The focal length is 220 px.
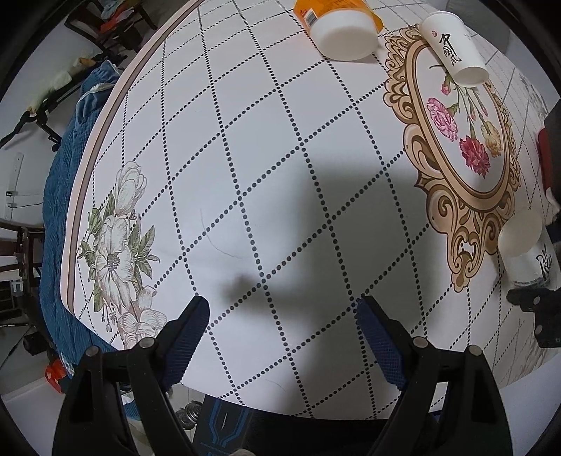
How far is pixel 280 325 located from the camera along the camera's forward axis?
170 millimetres

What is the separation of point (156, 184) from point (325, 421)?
0.996ft

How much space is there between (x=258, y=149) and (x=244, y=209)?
55mm

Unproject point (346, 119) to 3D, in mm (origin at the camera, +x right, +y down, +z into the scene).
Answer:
(59, -109, 170)

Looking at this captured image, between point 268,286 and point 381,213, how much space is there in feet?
0.368

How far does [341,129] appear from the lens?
0.170 m

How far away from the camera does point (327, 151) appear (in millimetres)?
171

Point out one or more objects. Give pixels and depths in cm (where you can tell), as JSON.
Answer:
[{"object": "table", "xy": [245, 140], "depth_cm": 17.6}, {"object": "orange jar", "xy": [342, 21]}, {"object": "white cup", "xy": [522, 249]}]

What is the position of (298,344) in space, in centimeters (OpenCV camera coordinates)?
(1.4, 9.1, 16.9)

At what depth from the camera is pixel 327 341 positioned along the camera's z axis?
0.167 metres

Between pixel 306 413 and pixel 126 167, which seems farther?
pixel 126 167

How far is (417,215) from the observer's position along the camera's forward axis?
0.539 feet

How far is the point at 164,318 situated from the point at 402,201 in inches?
9.74

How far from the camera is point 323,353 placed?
0.548 ft

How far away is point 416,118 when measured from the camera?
16.5 centimetres

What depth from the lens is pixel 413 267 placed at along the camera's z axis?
0.537 feet
